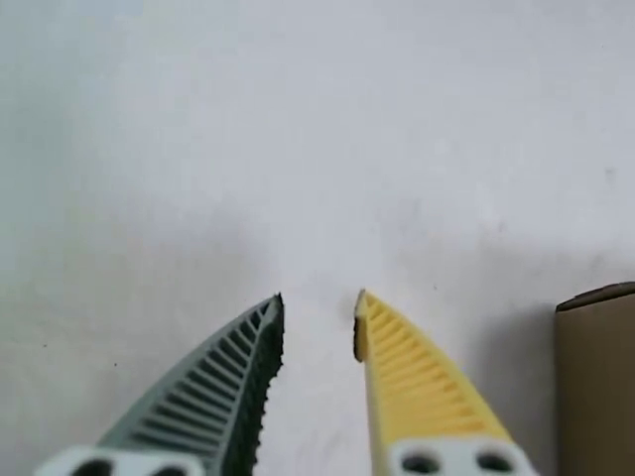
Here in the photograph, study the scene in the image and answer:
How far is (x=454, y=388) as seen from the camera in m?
0.097

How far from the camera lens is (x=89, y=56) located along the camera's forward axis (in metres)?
0.216

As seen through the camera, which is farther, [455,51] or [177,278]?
[455,51]

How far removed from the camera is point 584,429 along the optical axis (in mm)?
167

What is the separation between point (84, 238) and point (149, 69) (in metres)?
0.087

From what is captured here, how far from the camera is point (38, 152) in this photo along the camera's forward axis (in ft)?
0.657

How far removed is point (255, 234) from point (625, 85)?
0.209m

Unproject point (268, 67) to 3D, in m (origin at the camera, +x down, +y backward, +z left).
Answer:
(-0.085, -0.222, 0.025)

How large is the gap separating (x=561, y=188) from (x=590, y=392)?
0.314 ft

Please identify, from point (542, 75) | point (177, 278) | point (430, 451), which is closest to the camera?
point (430, 451)

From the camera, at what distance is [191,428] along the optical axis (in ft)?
0.278

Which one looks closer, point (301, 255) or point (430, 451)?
point (430, 451)

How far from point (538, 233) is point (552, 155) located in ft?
0.139

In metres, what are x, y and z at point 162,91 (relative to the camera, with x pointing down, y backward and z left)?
(-0.070, -0.214, 0.074)

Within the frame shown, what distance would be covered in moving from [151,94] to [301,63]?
0.243ft

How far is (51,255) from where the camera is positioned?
0.188 m

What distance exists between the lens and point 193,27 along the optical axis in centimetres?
22.5

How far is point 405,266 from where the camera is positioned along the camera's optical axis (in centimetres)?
20.0

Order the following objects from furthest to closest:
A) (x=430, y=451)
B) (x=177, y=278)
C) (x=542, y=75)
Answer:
1. (x=542, y=75)
2. (x=177, y=278)
3. (x=430, y=451)

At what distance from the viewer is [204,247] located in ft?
0.638

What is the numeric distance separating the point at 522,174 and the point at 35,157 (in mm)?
225

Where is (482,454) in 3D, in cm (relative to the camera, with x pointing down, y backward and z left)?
(3.8, -8.0, -2.9)
